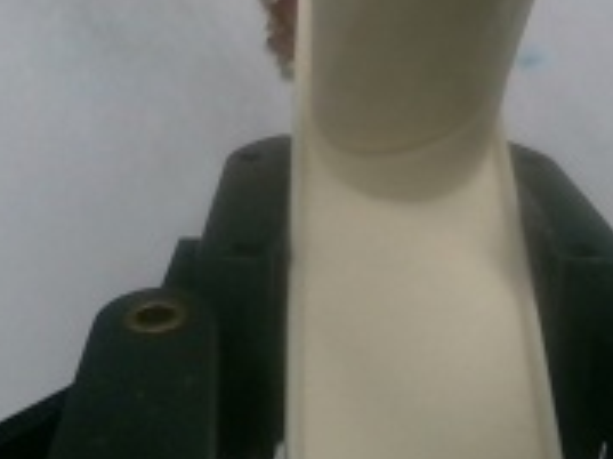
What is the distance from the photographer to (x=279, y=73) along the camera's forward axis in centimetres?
26.6

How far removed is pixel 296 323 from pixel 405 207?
20 mm

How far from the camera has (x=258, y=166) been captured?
10.1 cm

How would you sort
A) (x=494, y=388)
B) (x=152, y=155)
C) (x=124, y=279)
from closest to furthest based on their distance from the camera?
(x=494, y=388) → (x=124, y=279) → (x=152, y=155)

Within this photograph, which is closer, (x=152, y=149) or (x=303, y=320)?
(x=303, y=320)

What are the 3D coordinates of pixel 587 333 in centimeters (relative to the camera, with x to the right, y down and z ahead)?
(3.0, 1.1, 8.0)

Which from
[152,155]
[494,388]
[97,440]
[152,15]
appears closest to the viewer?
[97,440]

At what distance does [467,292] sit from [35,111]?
20.6 centimetres

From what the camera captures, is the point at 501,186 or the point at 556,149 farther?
the point at 556,149

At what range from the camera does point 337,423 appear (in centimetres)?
7.8

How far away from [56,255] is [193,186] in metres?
0.047

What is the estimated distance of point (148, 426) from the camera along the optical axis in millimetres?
60

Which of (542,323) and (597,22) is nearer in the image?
(542,323)

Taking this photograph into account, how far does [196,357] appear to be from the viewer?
6.8cm

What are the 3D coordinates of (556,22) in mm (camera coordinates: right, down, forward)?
(100, -83, 290)

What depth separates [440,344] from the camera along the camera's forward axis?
0.082m

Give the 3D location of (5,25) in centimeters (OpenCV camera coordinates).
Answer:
(-11.1, -7.5, 27.3)

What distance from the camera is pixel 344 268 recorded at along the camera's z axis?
88 millimetres

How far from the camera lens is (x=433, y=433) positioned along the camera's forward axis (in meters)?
0.077

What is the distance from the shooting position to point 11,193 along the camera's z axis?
0.772 feet

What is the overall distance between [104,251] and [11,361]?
40 millimetres

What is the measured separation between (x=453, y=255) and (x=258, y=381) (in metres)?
0.027

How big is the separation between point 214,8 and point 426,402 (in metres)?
0.233
